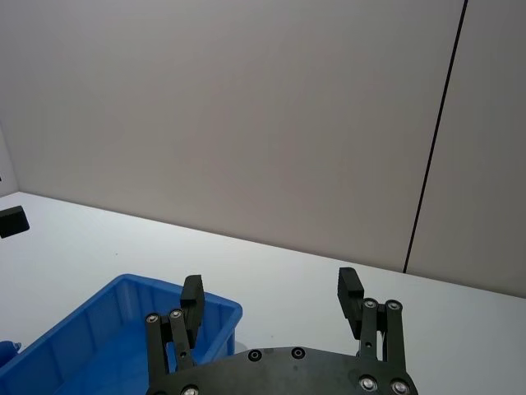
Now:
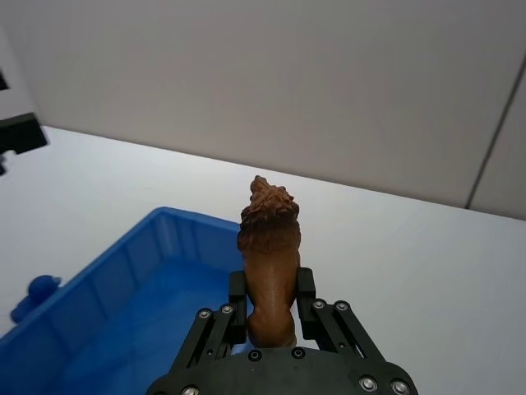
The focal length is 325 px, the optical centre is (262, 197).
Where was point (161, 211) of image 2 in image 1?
[124, 278]
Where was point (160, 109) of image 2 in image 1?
[133, 180]
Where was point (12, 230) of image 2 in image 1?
out of view
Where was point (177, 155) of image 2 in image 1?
[146, 223]
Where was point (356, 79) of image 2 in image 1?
[302, 161]
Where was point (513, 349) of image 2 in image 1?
out of view
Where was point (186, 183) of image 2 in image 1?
[152, 249]
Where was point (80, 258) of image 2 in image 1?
[41, 324]
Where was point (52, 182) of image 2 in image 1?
[21, 248]
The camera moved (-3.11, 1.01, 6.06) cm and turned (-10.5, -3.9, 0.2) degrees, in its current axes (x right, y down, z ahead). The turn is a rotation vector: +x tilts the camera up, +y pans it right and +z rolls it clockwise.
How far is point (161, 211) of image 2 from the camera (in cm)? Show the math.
Same point in image 1: (124, 278)
Lens distortion: small
Corrected for the turn = (124, 278) rotated by (10.5, 3.9, -0.2) degrees = (153, 216)
Parallax in x = 153 − 161 = -8 px, too small to triangulate
Depth ≈ 38.0 cm
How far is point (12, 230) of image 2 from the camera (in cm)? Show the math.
Same point in image 1: out of view, so can't triangulate
Depth ≈ 47.1 cm
